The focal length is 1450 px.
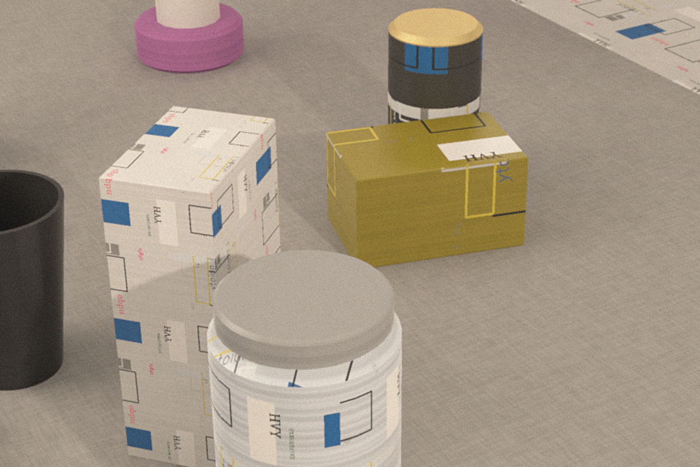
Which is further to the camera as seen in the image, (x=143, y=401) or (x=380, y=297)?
(x=143, y=401)

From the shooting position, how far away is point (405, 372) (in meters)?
0.85

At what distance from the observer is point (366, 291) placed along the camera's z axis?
633 millimetres

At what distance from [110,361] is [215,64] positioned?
446 mm

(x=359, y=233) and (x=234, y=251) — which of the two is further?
(x=359, y=233)

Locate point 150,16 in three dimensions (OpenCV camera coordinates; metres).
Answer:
(-0.175, -0.191, 1.270)

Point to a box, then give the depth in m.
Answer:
(426, 189), 0.934 m

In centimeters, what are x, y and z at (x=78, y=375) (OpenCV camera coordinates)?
(-15.9, 8.3, 84.7)

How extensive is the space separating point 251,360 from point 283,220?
0.41m

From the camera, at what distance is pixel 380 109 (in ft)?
3.85

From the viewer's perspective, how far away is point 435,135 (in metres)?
0.97

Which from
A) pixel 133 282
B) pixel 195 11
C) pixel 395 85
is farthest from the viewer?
pixel 195 11

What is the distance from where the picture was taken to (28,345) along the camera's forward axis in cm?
82.1

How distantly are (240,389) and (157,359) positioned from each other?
0.14m

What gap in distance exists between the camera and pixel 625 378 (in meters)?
0.84

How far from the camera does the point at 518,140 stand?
3.676 feet

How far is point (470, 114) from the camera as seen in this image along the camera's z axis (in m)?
1.00

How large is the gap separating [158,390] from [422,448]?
0.15 metres
